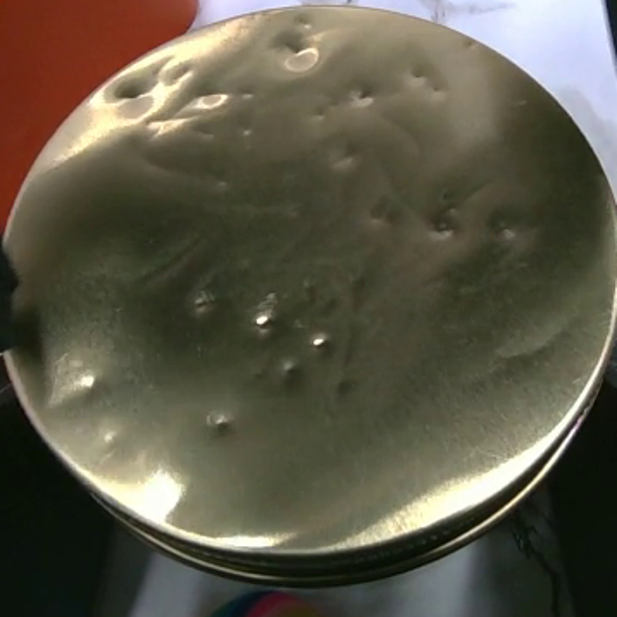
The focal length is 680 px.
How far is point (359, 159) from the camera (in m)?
0.093
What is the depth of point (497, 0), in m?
0.212
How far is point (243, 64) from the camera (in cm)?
10.2
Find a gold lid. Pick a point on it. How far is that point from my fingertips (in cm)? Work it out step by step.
Where the fingertips would meet: pixel (340, 308), depth: about 14.9 cm
Gold lid: pixel (317, 245), depth: about 8.7 cm
Ahead = object depth - fingertip depth = 8.7 - 14.9 = -6.2 cm
Right of the fingertips: about 0.0 cm
Down from the fingertips: about -1.6 cm
Distance = sqrt(ahead^2 + right^2 + down^2) = sqrt((-6.2)^2 + 0.0^2 + (-1.6)^2) = 6.4 cm
